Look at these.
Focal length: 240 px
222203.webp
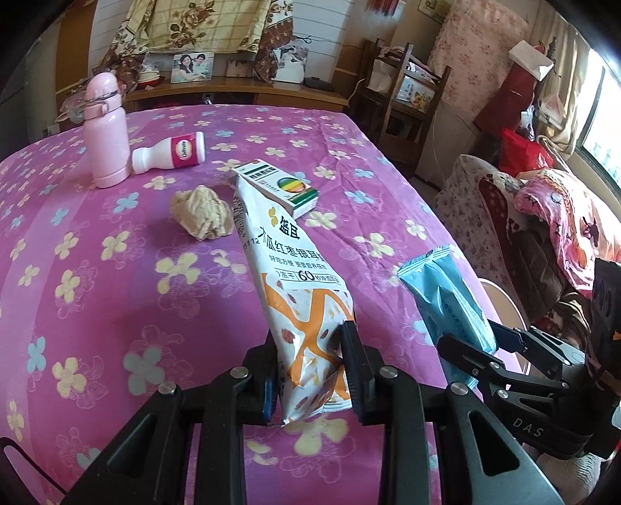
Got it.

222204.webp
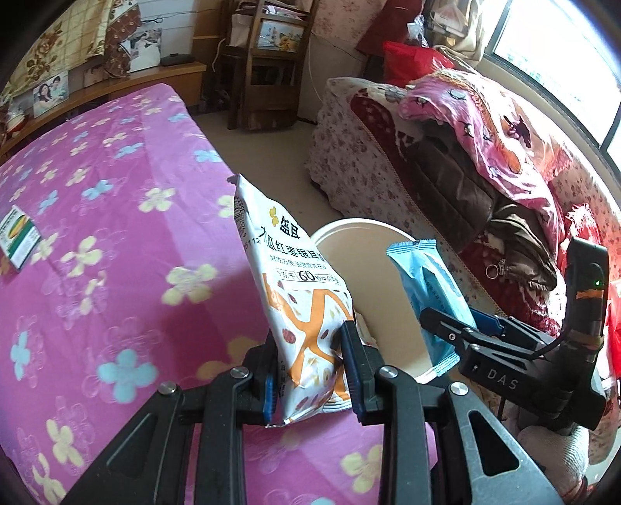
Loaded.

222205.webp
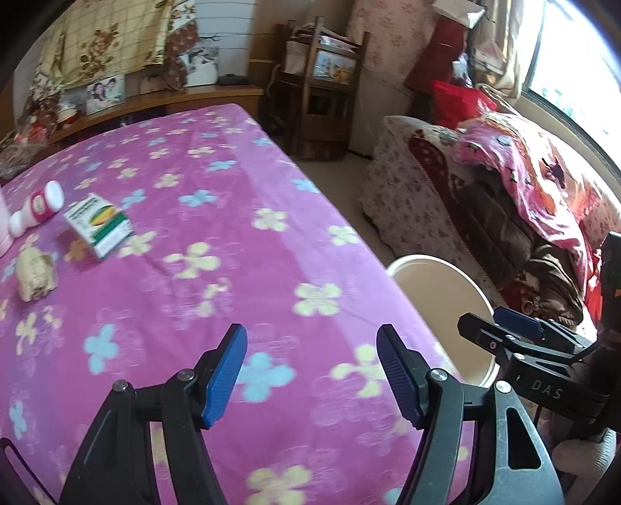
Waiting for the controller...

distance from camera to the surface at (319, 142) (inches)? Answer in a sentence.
From the lens, the surface at (319, 142) is about 50.2 inches away.
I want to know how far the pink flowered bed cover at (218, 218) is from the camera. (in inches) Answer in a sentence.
Along the camera's viewing axis, the pink flowered bed cover at (218, 218) is 9.4 inches out.
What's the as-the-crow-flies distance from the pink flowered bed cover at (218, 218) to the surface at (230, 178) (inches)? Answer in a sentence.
The distance of the pink flowered bed cover at (218, 218) from the surface at (230, 178) is about 3.4 inches.
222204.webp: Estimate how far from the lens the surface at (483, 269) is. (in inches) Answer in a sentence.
The surface at (483, 269) is at a depth of 18.1 inches.
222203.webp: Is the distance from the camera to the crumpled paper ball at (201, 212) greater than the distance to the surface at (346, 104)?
No.
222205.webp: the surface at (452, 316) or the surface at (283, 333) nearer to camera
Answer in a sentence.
Of the surface at (452, 316) and the surface at (283, 333), the one in front from the camera's view is the surface at (283, 333).
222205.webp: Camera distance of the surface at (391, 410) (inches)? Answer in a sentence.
Along the camera's viewing axis, the surface at (391, 410) is 5.7 inches out.
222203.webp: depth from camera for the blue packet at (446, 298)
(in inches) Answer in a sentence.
The z-distance from the camera to the blue packet at (446, 298) is 5.9 inches.
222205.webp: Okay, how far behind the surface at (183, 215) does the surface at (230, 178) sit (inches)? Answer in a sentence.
Compared with the surface at (183, 215), the surface at (230, 178) is farther from the lens by 2.4 inches.
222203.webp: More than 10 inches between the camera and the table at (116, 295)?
No.
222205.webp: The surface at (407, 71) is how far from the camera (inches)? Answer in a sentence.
Along the camera's viewing axis, the surface at (407, 71) is 41.5 inches out.
